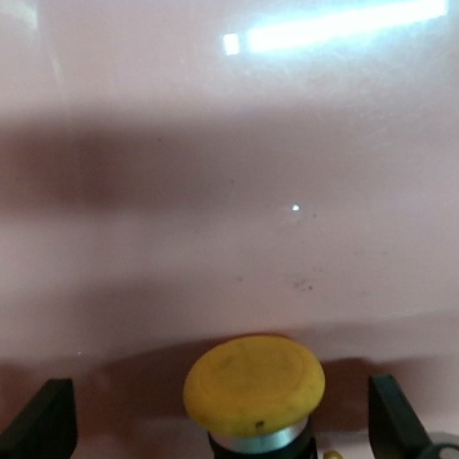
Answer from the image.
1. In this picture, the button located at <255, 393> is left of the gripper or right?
It's right for the button located at <255, 393>.
